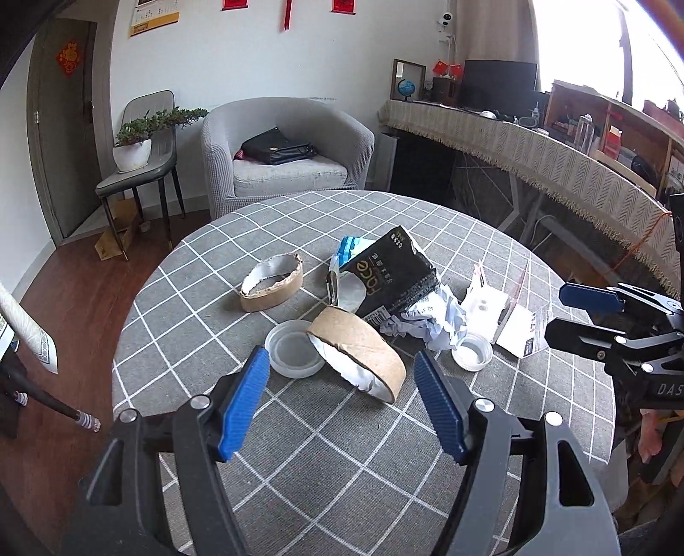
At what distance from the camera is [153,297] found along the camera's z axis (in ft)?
0.618

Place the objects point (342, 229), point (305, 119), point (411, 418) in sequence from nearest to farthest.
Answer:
point (411, 418) → point (342, 229) → point (305, 119)

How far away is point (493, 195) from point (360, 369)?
1.519m

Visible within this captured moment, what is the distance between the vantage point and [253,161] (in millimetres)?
1096

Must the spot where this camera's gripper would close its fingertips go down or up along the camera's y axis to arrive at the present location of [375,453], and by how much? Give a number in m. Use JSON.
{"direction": "down", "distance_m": 0.056}

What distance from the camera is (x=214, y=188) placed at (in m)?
0.849

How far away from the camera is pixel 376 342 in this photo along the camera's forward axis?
139mm

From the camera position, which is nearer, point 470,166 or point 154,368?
point 154,368

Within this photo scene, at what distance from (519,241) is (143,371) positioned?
1.332 m

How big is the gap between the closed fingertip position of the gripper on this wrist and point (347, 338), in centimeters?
0.8

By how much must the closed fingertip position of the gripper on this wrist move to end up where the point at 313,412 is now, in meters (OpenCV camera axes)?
(-0.015, 0.038, 0.005)

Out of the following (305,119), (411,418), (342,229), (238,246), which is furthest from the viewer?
(305,119)

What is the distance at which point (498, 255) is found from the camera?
0.286 meters

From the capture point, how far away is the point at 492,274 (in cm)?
25.4

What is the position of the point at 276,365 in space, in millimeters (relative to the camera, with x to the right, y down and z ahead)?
(-39, 50, 152)

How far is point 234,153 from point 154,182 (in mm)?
628

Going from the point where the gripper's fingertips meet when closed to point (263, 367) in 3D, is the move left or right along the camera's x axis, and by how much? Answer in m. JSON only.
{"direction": "left", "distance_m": 0.033}

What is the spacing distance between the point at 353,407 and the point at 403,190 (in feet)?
5.199

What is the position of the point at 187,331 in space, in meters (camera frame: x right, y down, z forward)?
(-0.112, 0.035, 0.168)

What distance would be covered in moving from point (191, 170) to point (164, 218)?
17.59 inches

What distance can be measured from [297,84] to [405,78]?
686mm

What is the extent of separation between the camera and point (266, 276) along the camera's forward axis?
218 mm

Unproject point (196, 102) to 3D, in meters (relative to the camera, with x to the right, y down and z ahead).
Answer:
(-0.804, -1.012, 1.049)

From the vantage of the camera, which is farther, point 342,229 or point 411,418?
point 342,229

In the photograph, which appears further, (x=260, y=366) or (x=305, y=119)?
(x=305, y=119)

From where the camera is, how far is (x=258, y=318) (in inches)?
7.33

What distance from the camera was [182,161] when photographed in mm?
1214
